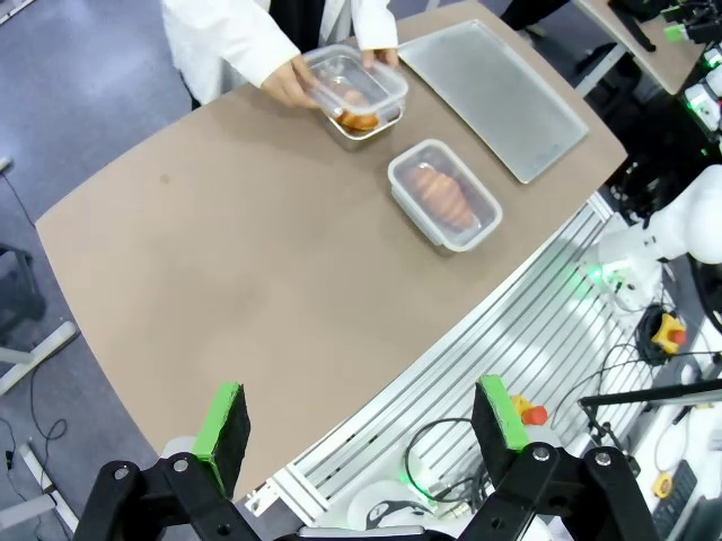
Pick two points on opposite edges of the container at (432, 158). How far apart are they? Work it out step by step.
Actual size ≈ 19.4 cm
Edges: (404, 153), (481, 240)
Size in the image = √((481 − 404)² + (240 − 153)²) = 116 px
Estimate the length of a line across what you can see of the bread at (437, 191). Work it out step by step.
Actual size ≈ 13.9 cm
Edges: (417, 167), (467, 228)
Size in the image = √((467 − 417)² + (228 − 167)²) = 79 px
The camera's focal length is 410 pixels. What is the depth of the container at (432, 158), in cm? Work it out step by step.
Depth = focal length × actual size ÷ size in the image = 410 × 19.4 ÷ 116 = 68.6 cm
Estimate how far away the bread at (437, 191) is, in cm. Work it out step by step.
Depth = focal length × actual size ÷ size in the image = 410 × 13.9 ÷ 79 = 72.1 cm
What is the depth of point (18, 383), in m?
1.225
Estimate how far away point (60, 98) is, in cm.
156.3
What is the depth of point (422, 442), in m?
0.727
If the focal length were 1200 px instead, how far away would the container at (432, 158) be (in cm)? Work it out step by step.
Depth = focal length × actual size ÷ size in the image = 1200 × 19.4 ÷ 116 = 200.7 cm
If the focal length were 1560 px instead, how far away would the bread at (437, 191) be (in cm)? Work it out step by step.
Depth = focal length × actual size ÷ size in the image = 1560 × 13.9 ÷ 79 = 274.5 cm
